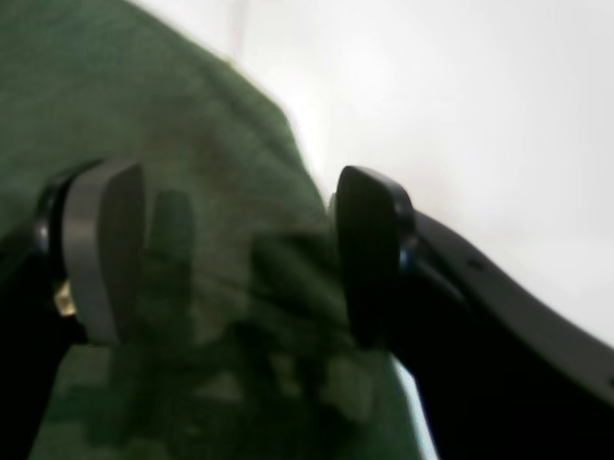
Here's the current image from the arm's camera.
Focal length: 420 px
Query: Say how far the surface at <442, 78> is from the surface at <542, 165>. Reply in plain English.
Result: Measured in 3D, the distance from the surface at <442, 78> to the surface at <542, 165> is 0.047 meters.
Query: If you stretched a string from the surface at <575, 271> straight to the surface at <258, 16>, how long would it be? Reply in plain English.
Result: Measured point to point, the surface at <575, 271> and the surface at <258, 16> are 0.147 meters apart.
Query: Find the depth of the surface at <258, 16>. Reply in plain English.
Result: The surface at <258, 16> is at a depth of 0.158 meters.
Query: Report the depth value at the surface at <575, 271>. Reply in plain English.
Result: From the viewpoint of this photo, the surface at <575, 271> is 0.165 meters away.
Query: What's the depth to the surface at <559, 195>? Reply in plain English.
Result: The surface at <559, 195> appears at a camera distance of 0.164 meters.
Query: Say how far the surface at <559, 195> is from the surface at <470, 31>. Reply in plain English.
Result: In the real scene, the surface at <559, 195> and the surface at <470, 31> are separated by 0.066 meters, point to point.
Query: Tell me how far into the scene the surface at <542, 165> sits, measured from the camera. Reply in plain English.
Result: The surface at <542, 165> lies at roughly 0.164 meters from the camera.
